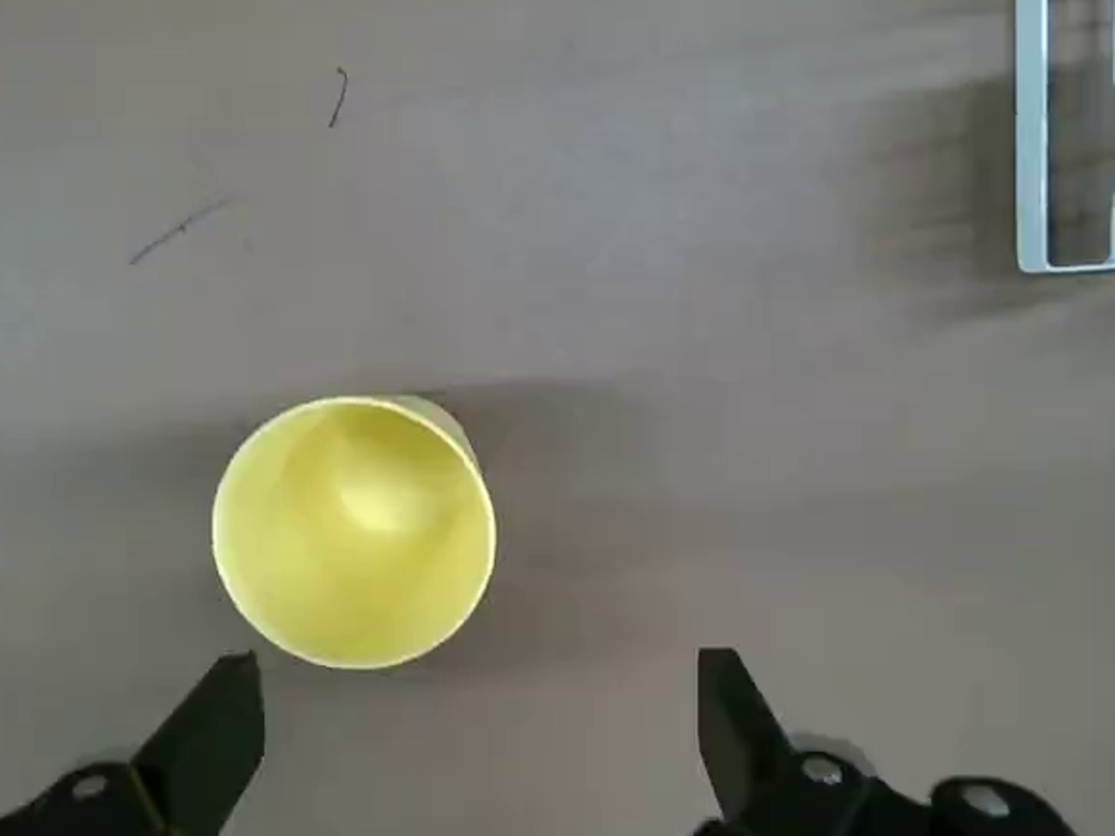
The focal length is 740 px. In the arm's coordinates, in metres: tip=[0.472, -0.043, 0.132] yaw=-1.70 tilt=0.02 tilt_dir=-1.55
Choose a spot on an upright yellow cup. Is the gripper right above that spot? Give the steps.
Upright yellow cup: at (355, 535)
Spot straight below the gripper: (495, 561)
Error right in the image ≈ -0.052 m
Error up in the image ≈ -0.008 m, after correcting for the viewing angle (in raw pixels, the point is above the landing spot)
Image right, in the arm's axes = (cos(yaw), sin(yaw)) = (cos(-1.70), sin(-1.70)) = (-0.129, -0.992)
Image up, in the arm's axes = (-sin(yaw), cos(yaw)) = (0.992, -0.129)
Move = error right × image right + error up × image up = -0.052 × (-0.129, -0.992) + (-0.008) × (0.992, -0.129) = (-0.001, 0.053) m
Goal = tip + move = (0.472, -0.043) + (-0.001, 0.053) = (0.471, 0.010) m
Distance to move = √((-0.001)² + 0.053²) = 0.053 m
Lined up (within 0.02 m)? 0.053 ≥ 0.02, so no
